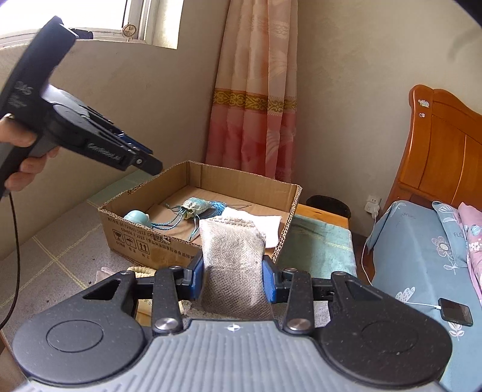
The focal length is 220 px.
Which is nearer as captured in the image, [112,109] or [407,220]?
[112,109]

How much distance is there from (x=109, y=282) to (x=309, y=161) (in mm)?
1237

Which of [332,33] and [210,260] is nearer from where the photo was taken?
[210,260]

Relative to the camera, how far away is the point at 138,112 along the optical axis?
52.4 centimetres

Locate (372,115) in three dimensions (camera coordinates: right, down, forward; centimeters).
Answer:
(72.7, -47.9, 94.5)

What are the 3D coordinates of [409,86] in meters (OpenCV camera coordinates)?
(0.922, -0.629, 0.777)

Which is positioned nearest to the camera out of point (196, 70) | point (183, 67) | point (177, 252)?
point (177, 252)

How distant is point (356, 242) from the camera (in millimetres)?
1226

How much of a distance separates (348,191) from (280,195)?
93.1cm

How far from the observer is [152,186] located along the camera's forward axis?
392 mm

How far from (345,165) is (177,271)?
4.055 feet

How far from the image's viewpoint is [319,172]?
3.921 ft

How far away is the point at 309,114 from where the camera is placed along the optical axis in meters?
1.079

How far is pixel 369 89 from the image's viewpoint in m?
0.890

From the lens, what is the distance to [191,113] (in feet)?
2.496

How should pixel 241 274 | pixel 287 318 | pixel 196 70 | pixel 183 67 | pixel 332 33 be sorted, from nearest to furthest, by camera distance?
pixel 287 318 < pixel 241 274 < pixel 183 67 < pixel 196 70 < pixel 332 33

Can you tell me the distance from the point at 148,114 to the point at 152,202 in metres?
0.315

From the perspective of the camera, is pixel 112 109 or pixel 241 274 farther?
pixel 112 109

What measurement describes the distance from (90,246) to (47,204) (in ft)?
0.543

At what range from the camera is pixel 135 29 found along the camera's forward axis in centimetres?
41.2

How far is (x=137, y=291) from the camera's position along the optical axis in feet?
0.275

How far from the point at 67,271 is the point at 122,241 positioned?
0.360 feet

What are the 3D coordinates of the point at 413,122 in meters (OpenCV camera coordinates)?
(0.850, -0.398, 0.753)
